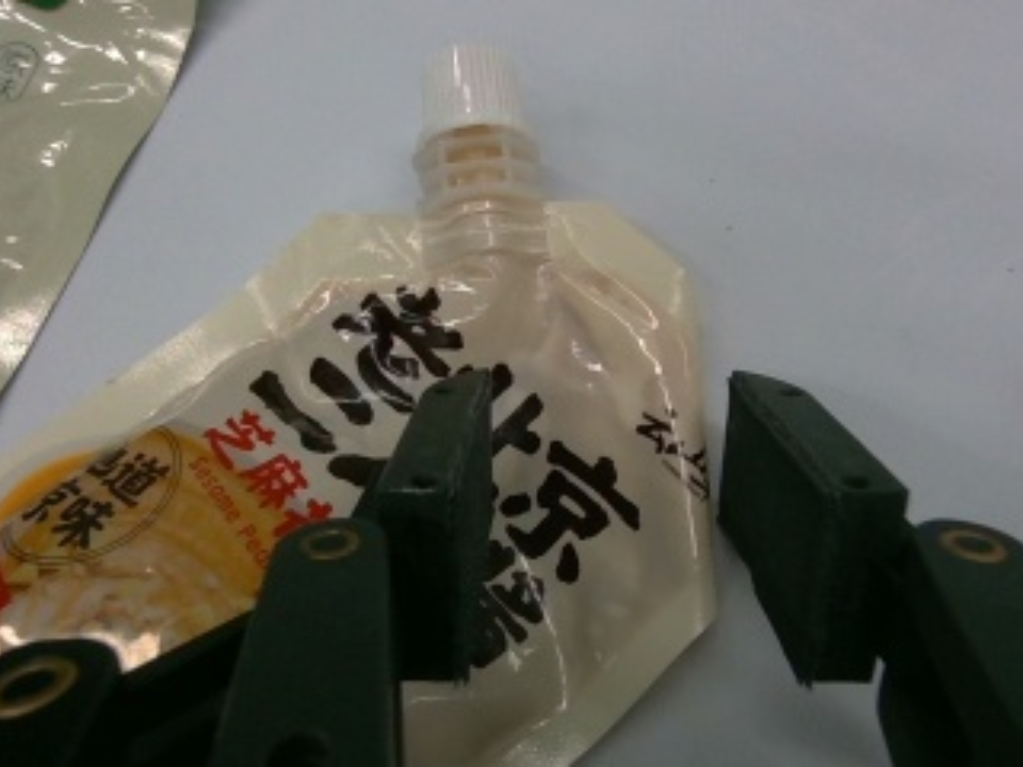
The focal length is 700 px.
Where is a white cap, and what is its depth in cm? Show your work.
Position in the image: (471, 71)
Edge pixels: (427, 96), (516, 86)
Apparent size = √((516 - 427)² + (96 - 86)²) = 90 px
Real size ≈ 1.7 cm
Depth = focal length · real size / apparent size = 700 · 1.7 / 90 = 13.2 cm
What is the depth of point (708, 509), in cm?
11.0
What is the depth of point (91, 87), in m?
0.15
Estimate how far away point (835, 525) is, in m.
0.07
